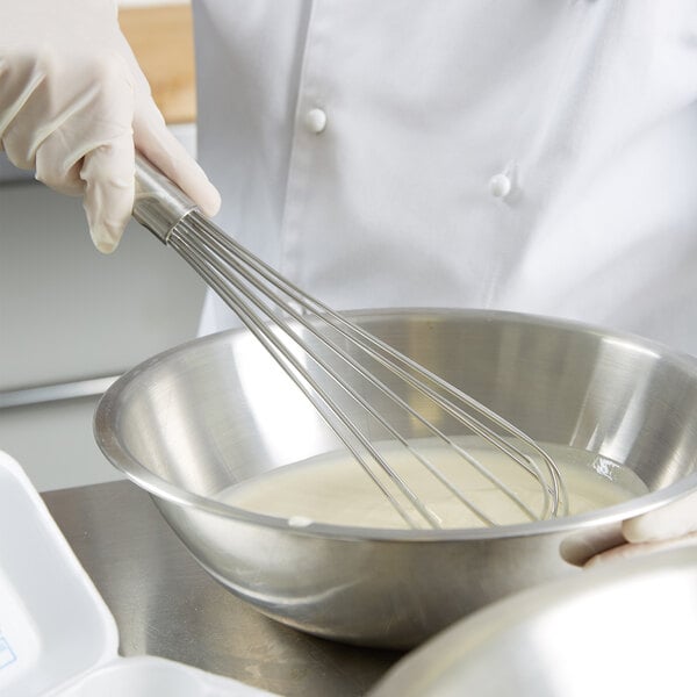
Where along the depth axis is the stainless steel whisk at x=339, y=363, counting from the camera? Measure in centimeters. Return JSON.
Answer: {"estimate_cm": 80.8}
